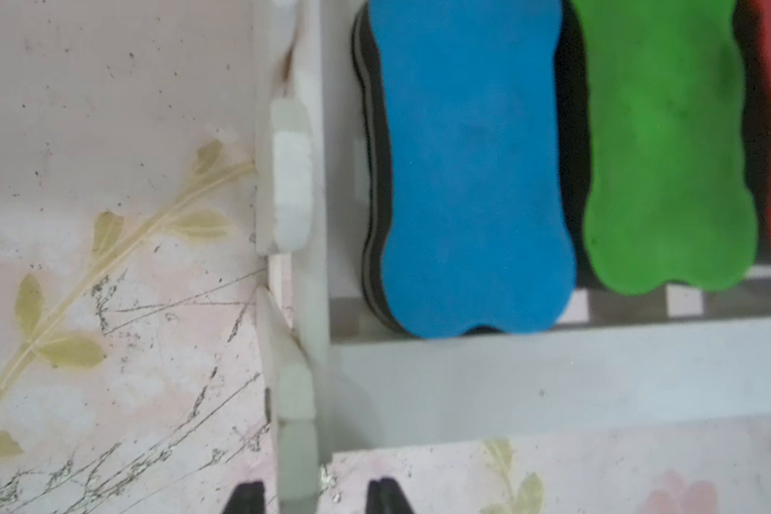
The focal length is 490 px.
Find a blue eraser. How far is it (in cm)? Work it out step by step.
Position in the image: (467, 139)
Edges: (367, 143), (558, 136)
Size in pixels = sqrt((558 - 367)^2 + (143 - 136)^2) = 191 px
Physical size: about 3.7 cm
Depth = focal length * physical size / size in pixels = 490 * 3.7 / 191 = 9.5 cm
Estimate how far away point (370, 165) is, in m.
0.098
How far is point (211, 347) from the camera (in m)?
0.233
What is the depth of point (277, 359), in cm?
9.4
